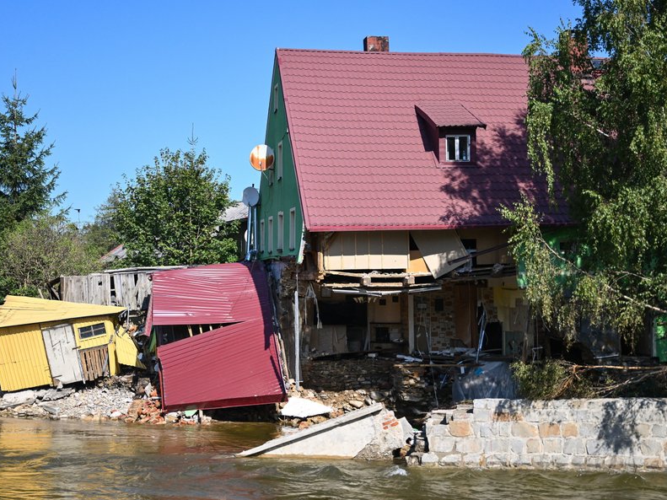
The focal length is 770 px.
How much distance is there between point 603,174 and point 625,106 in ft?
4.68

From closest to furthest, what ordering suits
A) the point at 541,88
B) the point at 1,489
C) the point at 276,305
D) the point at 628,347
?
the point at 1,489 → the point at 541,88 → the point at 628,347 → the point at 276,305

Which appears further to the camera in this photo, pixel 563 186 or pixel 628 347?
pixel 628 347

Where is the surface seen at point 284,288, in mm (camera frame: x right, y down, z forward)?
(-1452, 1150, 22922)

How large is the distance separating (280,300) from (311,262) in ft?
10.3

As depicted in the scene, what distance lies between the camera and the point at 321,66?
24.3m

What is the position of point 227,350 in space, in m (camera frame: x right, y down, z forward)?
(-2.98, 2.81, 21.63)

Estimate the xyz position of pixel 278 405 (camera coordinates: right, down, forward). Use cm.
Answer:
(-149, 424, 2101)

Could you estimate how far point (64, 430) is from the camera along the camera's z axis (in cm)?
2022

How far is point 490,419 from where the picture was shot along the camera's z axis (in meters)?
15.4

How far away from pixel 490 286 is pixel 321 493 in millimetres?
9091

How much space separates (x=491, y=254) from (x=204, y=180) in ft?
52.8

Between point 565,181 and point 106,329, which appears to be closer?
point 565,181

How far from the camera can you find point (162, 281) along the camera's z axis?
933 inches

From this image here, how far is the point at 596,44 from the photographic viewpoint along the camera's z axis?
16.5 metres

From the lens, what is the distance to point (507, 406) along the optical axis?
50.5ft

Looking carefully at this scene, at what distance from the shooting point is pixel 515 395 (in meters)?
17.9

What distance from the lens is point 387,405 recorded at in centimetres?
2078

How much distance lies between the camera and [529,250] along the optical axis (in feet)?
49.8

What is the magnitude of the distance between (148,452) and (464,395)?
773cm

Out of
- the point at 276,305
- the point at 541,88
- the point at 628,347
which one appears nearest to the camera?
the point at 541,88

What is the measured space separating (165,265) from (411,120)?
14.1 metres

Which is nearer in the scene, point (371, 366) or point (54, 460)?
point (54, 460)
